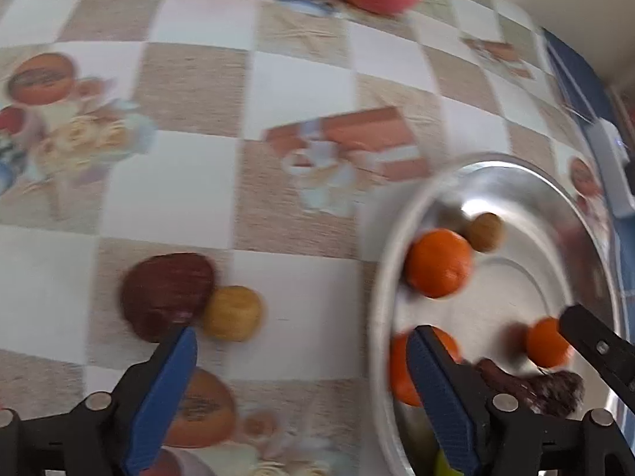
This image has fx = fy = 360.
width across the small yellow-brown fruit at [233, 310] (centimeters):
2.3
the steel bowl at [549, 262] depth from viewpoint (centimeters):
22.5
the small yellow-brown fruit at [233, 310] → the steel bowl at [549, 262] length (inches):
9.0
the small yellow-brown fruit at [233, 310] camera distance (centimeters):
14.1
